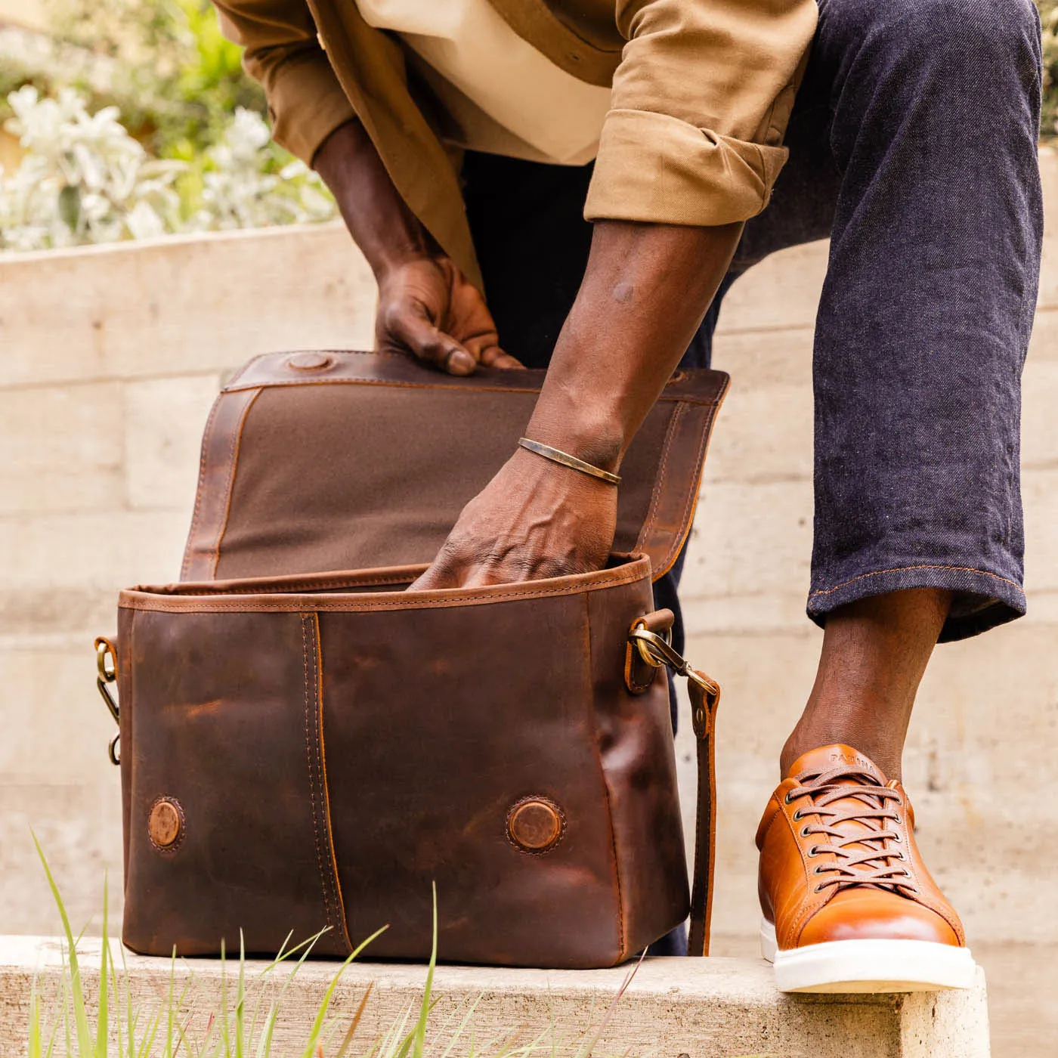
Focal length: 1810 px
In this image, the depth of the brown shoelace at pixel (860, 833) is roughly 103.4 centimetres.
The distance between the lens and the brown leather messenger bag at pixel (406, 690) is 106.3 centimetres.
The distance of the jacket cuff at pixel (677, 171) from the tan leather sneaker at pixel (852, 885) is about 43.4 centimetres.
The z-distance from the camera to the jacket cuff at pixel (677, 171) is 109.8 centimetres.
